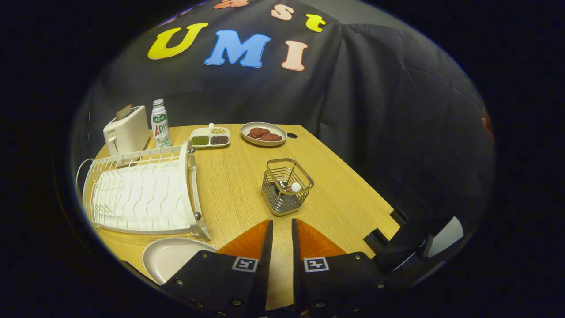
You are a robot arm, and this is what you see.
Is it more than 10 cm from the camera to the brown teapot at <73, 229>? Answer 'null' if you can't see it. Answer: null
Measure the table at <238, 190> to the point at <386, 233>, straight line. Answer in cm. Answer 'null' if you can't see it. Answer: Approximately 39.7 cm.
